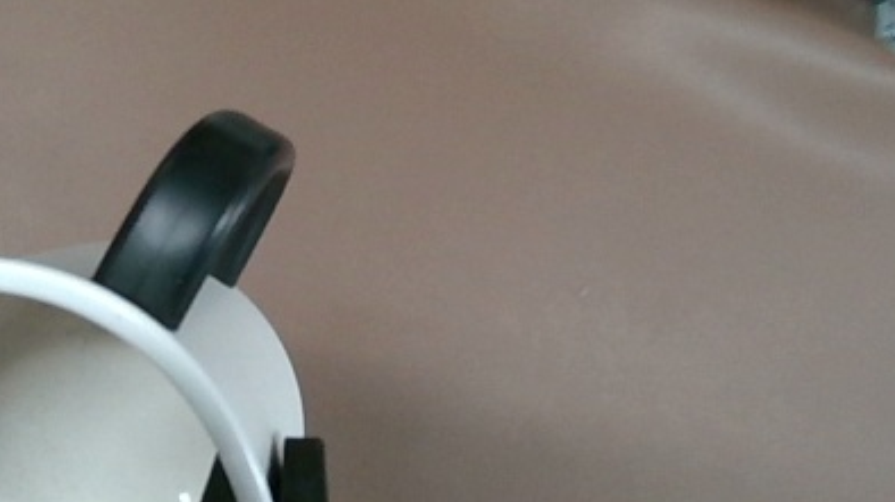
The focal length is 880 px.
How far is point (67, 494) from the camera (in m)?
0.207
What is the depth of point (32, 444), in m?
0.204
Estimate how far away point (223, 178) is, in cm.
14.5
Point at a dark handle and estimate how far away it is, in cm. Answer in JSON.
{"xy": [196, 221], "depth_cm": 14.2}
